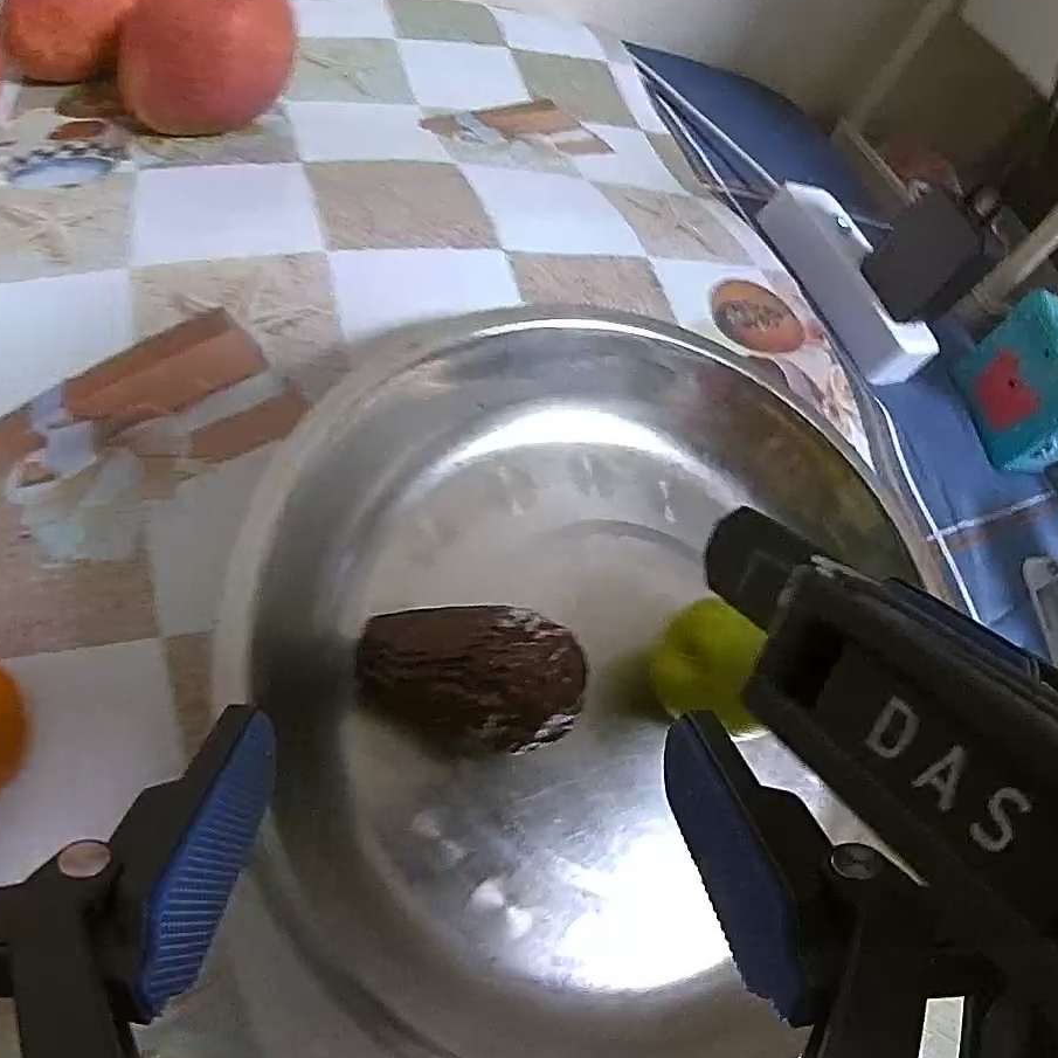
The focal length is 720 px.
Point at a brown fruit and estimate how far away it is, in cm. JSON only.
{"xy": [479, 676], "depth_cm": 16.0}
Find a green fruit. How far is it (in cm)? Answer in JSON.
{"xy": [699, 665], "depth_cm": 18.1}
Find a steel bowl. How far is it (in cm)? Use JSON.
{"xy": [511, 919], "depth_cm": 16.4}
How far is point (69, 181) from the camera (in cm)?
22.2
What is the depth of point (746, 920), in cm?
7.7
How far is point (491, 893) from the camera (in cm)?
16.6
